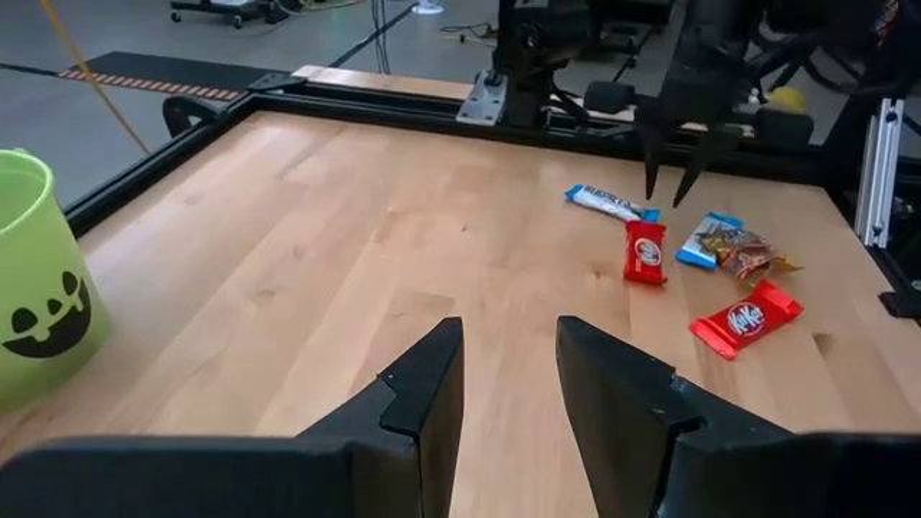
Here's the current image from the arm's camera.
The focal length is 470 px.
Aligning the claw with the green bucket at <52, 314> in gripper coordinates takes 10.4 in left and 2.8 in down.
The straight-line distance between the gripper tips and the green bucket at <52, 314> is 12.5 in.
